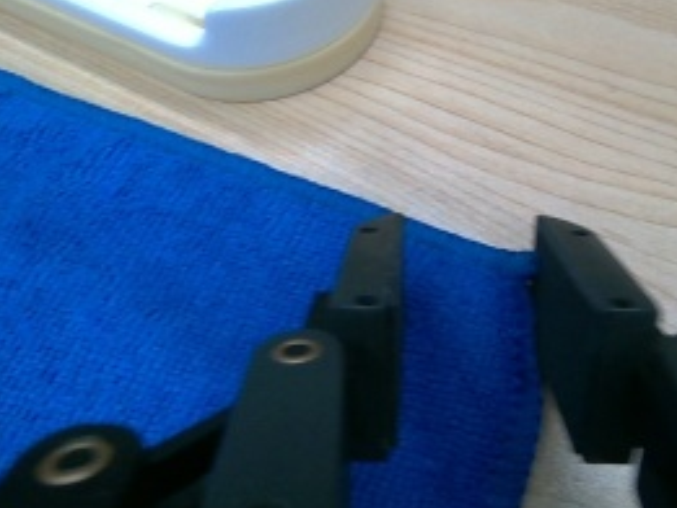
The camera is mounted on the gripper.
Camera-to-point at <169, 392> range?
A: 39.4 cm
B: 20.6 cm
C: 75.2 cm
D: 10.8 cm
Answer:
D
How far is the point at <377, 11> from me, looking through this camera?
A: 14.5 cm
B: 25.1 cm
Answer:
A
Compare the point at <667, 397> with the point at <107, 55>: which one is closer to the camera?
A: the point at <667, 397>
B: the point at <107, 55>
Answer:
A
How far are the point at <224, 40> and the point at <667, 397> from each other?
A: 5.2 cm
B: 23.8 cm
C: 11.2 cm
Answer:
C
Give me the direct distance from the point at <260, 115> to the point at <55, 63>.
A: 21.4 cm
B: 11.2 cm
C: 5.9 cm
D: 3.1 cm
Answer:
C
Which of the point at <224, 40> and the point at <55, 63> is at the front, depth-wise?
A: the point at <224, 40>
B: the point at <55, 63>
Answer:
A
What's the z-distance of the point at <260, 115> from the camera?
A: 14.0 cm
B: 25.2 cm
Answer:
A
